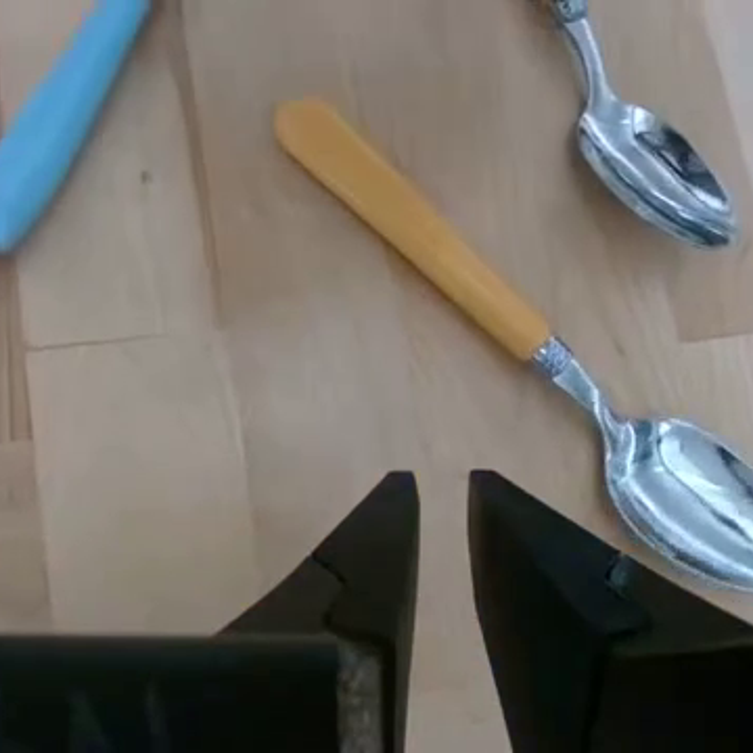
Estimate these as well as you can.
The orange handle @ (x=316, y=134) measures 1.4 centimeters across.
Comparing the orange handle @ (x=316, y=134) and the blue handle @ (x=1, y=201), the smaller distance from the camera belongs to the blue handle.
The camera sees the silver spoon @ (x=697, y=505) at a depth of 18.0 centimeters.
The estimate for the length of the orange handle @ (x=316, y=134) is 9.5 centimeters.
